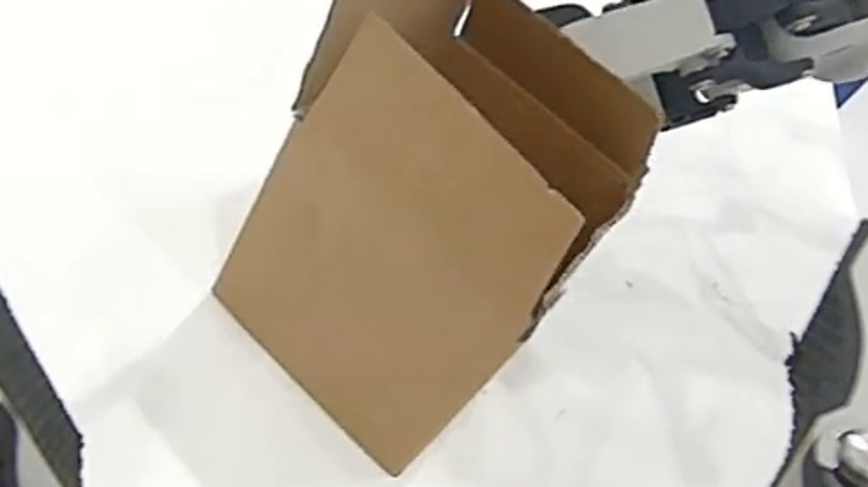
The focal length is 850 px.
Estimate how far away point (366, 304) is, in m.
0.236
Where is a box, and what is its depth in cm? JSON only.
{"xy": [456, 157], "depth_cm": 20.9}
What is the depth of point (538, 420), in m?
0.290
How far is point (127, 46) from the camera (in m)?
0.324
